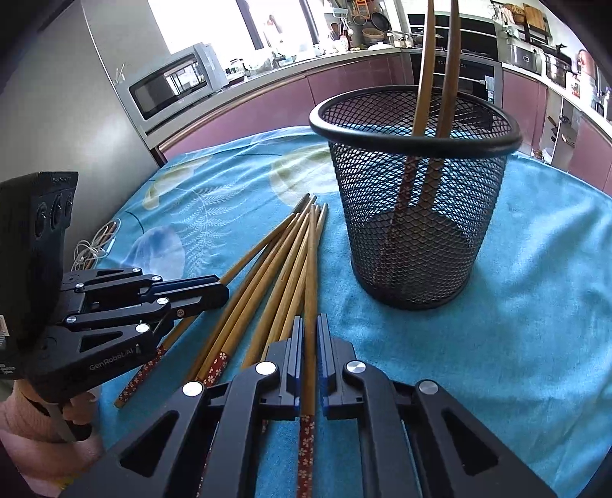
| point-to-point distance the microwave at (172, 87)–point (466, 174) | 97.9 centimetres |
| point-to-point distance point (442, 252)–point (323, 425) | 9.8 centimetres |
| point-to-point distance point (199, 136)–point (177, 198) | 46.3 centimetres |
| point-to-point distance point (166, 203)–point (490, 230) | 39.2 centimetres |
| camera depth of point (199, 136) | 60.9 centimetres |
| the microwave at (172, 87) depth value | 57.5 centimetres |
